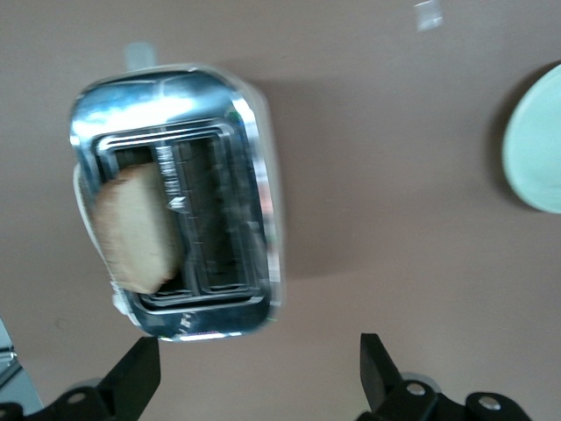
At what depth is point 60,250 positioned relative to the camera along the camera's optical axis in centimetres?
50.2

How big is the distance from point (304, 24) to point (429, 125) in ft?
0.668

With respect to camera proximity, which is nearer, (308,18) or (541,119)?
(308,18)

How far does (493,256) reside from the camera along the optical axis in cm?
49.9

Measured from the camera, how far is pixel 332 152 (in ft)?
1.488

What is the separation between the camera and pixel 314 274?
1.677 ft

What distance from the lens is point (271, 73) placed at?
423mm

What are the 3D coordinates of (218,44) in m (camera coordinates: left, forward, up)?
(0.079, 0.413, 0.208)

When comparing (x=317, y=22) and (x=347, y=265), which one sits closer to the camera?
(x=317, y=22)

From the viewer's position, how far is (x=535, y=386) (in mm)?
575

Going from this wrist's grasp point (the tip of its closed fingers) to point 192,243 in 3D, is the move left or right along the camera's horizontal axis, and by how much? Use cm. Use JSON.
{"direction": "left", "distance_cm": 7.3}

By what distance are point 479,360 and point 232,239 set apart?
501 millimetres

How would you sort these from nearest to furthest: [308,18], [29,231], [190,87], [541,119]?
[190,87]
[308,18]
[541,119]
[29,231]

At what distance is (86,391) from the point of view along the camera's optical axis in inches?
4.21

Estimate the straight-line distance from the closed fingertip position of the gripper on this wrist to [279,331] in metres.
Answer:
0.401

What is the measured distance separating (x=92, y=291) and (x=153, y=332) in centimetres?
25.8

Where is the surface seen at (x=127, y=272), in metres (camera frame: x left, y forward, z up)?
(0.124, 0.268, -0.046)

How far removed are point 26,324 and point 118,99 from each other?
48.3 cm

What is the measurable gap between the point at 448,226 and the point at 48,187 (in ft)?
1.866

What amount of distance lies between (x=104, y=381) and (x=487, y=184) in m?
0.498

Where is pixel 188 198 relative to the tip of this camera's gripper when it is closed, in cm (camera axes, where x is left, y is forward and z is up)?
(7.3, 13.2, 7.6)

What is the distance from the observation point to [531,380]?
0.571m

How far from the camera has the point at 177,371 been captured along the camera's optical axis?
57.3 cm

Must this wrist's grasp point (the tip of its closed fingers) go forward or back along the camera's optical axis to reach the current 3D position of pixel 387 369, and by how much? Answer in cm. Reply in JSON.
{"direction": "back", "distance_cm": 4.7}

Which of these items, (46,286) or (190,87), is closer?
(190,87)

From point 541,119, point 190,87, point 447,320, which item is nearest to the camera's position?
point 190,87

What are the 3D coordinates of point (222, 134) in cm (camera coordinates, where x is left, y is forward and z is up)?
(4.9, 27.0, 6.3)
